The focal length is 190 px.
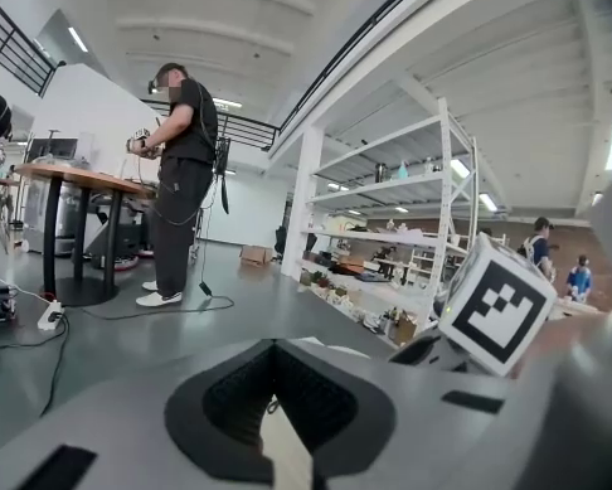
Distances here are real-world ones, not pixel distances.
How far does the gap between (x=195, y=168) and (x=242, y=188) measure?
4.789 m

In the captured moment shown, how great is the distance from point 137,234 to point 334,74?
3033 mm

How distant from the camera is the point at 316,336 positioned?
1159 millimetres

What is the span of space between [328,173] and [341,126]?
1167mm

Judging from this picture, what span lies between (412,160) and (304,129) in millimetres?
1883

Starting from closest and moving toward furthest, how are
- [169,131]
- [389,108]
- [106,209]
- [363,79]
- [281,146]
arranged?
[169,131], [106,209], [363,79], [389,108], [281,146]

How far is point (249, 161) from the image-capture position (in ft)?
14.922

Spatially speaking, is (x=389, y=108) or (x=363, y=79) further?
(x=389, y=108)

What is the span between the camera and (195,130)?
932 mm

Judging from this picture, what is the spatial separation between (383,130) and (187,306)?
3633mm

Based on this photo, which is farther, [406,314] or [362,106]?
[362,106]

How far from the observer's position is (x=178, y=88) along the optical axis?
834 mm

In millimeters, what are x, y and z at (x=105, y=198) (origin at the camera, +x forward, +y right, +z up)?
(1159, -1864, 457)

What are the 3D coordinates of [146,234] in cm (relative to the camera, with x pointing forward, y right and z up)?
(191.8, -203.2, 13.4)

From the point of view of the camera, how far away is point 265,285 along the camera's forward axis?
208.1 cm

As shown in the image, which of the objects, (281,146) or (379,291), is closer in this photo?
(379,291)

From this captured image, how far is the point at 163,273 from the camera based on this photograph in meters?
0.959

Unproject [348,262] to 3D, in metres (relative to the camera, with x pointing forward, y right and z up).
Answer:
(2.208, 0.489, -0.202)

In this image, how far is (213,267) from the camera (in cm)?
234.3

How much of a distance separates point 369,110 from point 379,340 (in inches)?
113.91

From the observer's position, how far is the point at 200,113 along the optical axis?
915 mm

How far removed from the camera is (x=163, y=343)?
0.672 metres

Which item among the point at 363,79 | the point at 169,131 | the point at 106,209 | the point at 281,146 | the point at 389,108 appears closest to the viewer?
the point at 169,131
